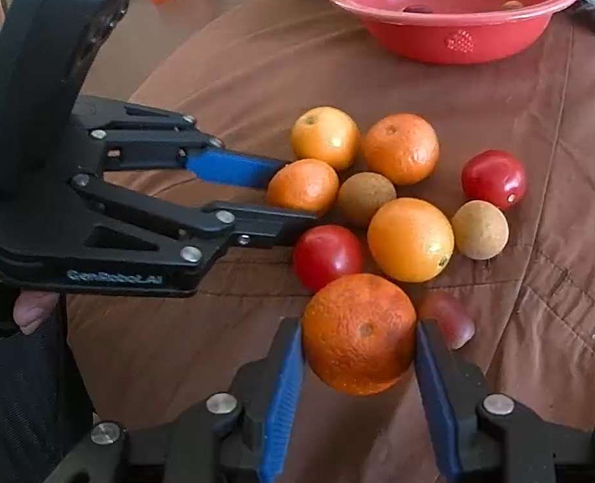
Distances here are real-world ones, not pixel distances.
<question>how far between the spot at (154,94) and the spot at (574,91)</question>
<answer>Approximately 37.5 cm</answer>
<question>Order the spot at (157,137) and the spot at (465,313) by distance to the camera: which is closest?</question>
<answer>The spot at (465,313)</answer>
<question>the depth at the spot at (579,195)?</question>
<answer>Approximately 16.4 cm</answer>
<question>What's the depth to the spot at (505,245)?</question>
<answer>Approximately 16.4 cm</answer>
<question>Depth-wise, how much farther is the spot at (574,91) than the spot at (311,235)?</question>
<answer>Approximately 3.0 cm</answer>
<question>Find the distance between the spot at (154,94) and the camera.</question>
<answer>Approximately 37.2 cm</answer>
